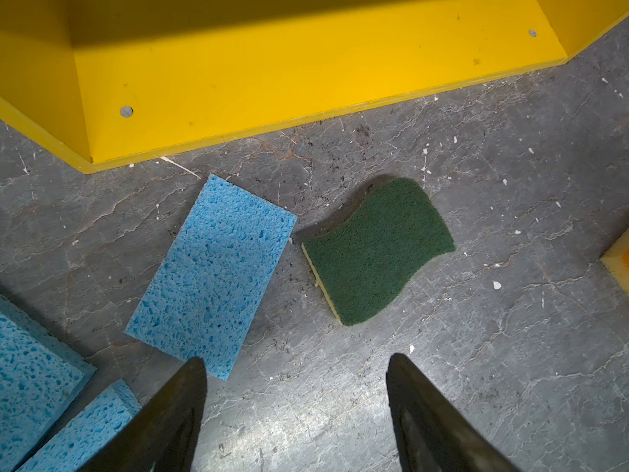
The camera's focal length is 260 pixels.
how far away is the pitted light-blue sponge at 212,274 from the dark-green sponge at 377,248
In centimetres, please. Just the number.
12.5
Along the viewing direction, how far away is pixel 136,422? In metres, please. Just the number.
0.064
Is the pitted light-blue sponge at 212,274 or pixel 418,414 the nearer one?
pixel 418,414
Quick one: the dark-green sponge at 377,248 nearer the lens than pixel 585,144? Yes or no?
yes
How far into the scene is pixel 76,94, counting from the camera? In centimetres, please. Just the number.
18.9
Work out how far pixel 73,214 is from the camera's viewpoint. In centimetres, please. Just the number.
19.1
